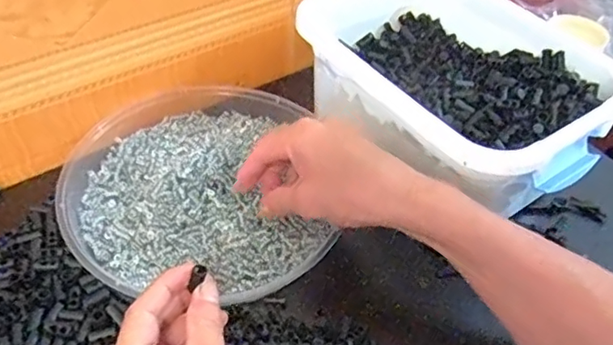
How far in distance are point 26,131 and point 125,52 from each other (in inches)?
4.19

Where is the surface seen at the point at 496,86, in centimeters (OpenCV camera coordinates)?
(16.3, -7.4, 48.6)

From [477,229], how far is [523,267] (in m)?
0.036

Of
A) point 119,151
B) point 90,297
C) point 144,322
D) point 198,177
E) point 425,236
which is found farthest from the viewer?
point 119,151

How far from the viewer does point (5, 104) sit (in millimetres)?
449

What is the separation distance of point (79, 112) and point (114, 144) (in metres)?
0.041

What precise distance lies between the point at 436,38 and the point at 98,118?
0.341 m

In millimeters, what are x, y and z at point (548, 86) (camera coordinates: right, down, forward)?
(206, -73, 479)

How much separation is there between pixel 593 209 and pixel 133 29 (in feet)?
1.440

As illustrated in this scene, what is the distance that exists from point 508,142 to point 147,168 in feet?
0.986

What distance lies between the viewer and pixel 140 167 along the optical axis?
489 millimetres

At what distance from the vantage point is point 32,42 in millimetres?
433

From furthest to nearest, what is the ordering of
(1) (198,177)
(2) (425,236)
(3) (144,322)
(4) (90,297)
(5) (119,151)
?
(5) (119,151), (1) (198,177), (4) (90,297), (2) (425,236), (3) (144,322)

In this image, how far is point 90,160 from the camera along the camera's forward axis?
0.506 metres

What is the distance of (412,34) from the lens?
1.907ft

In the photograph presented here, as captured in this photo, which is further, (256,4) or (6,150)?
(256,4)

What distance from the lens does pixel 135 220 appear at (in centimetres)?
44.7

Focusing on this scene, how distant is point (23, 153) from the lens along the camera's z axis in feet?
1.587

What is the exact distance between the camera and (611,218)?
51.6cm

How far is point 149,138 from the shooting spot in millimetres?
512

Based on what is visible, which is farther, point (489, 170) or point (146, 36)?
point (146, 36)

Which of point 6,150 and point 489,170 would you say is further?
point 6,150

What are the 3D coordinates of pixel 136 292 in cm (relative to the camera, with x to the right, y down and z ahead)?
(-12.0, 8.5, 39.8)
